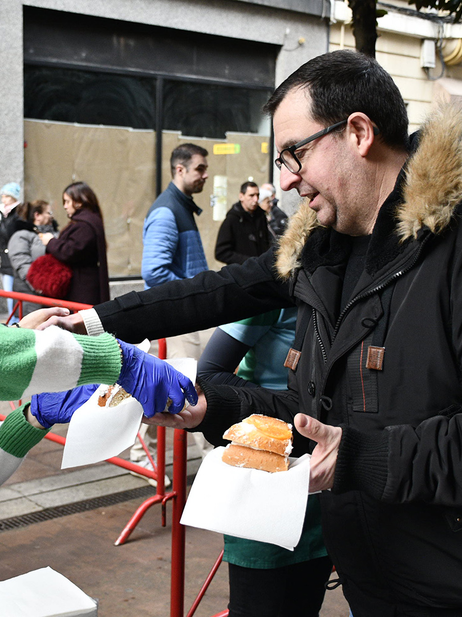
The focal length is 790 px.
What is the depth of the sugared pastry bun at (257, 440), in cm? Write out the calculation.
Edges: (222, 437), (292, 437)
Actual size ≈ 16.4 cm
Apparent size = 292 - 222 = 70 px
Depth = focal length × actual size / apparent size = 790 × 16.4 / 70 = 185.1 cm
